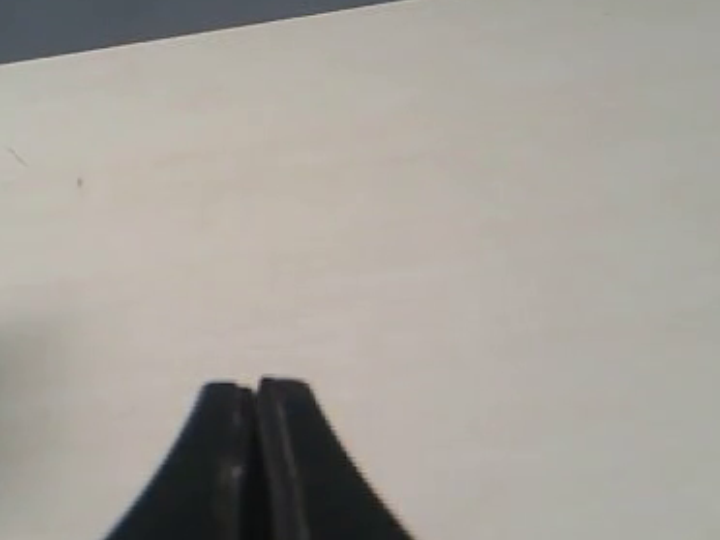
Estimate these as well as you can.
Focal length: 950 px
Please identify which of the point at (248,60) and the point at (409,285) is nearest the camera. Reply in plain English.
It looks like the point at (409,285) is nearer.
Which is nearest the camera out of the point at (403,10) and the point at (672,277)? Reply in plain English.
The point at (672,277) is nearer the lens.
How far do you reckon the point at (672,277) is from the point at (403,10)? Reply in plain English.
That's roughly 0.311 meters.
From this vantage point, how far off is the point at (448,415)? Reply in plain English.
Somewhere near 0.365 meters.
